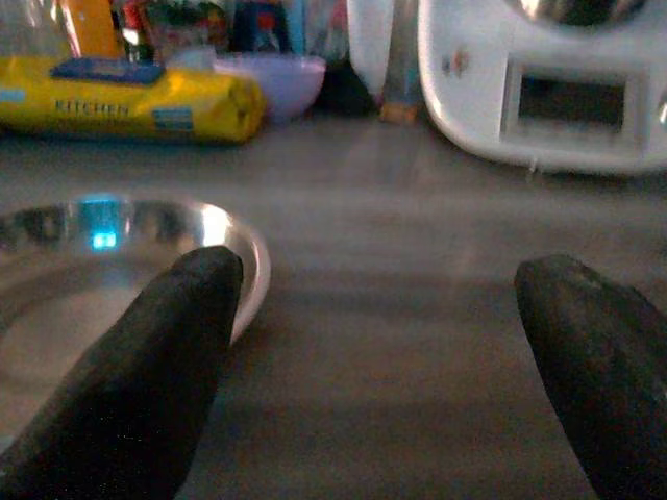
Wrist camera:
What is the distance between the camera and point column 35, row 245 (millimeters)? 198 millimeters.
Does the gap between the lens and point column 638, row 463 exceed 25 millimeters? Yes.
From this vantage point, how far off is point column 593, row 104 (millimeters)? 358 millimeters.
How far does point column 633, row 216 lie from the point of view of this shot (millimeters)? 286 millimeters.
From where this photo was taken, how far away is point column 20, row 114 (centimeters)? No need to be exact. 36 centimeters.
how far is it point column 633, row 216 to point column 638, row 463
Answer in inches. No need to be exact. 11 inches.
